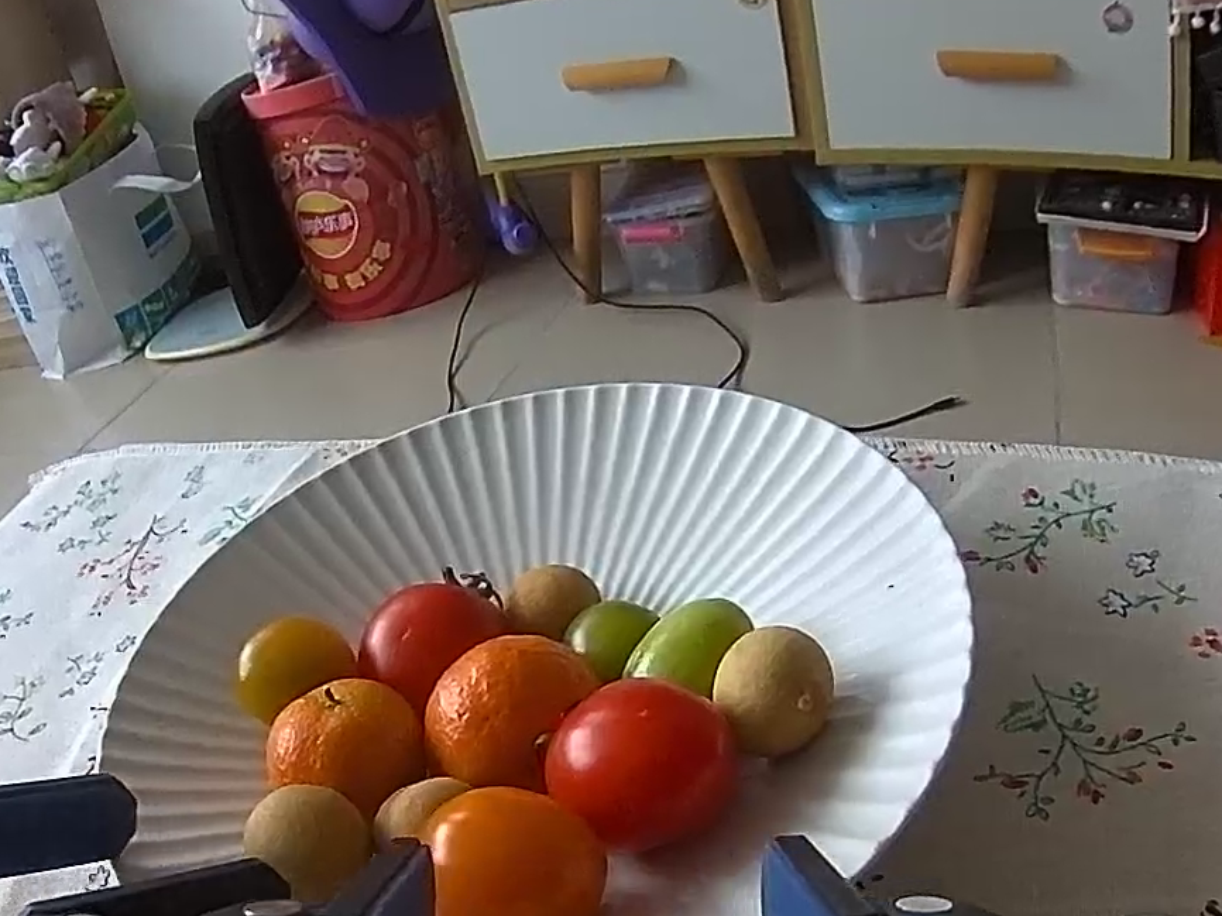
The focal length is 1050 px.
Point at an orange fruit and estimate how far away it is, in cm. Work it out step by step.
Pixel: (350, 737)
Endpoints: (275, 719), (423, 766)
Apparent span = √((423 - 275)² + (766 - 719)²) = 155 px
Real span ≈ 3.5 cm
Distance from the camera = focal length × real span / apparent span = 1050 × 3.5 / 155 = 23.7 cm
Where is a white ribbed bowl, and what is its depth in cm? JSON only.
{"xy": [663, 489], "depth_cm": 29.2}
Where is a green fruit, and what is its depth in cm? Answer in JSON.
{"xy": [694, 634], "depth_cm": 22.9}
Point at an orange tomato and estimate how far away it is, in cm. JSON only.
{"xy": [515, 857], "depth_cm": 17.7}
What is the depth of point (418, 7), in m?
1.063
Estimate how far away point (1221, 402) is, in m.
0.862
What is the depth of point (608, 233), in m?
1.179
